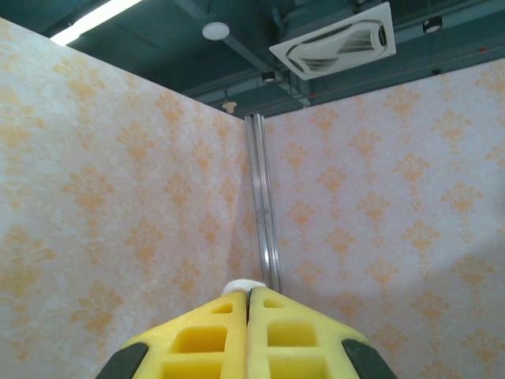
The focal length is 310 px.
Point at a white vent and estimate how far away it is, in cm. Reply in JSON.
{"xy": [358, 39], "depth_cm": 264.1}
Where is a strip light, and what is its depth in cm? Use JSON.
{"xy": [91, 16], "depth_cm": 182.1}
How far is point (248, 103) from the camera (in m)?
3.988
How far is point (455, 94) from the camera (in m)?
0.526
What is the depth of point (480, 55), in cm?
294.5
